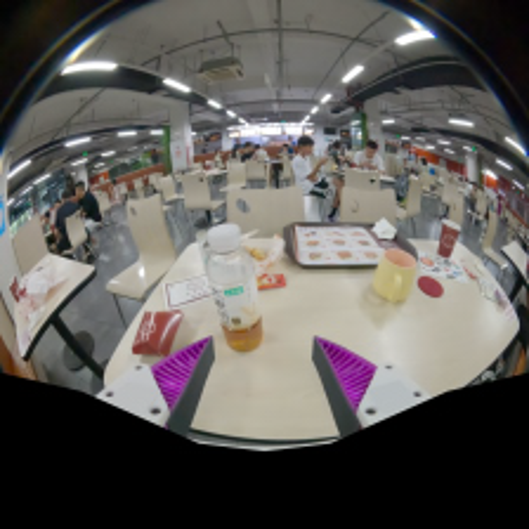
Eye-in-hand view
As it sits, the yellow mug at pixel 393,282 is 0.086 m tall.
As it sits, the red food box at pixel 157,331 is 0.050 m tall.
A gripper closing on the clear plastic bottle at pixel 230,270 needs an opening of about 0.052 m.
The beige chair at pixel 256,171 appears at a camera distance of 3.648 m.
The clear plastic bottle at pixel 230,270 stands 0.205 m high.
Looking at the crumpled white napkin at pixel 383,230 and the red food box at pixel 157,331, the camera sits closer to the red food box.
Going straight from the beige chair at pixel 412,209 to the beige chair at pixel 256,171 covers 2.843 m.
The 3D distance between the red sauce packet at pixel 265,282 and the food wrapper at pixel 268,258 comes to 0.066 m.
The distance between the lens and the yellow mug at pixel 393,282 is 0.358 m.
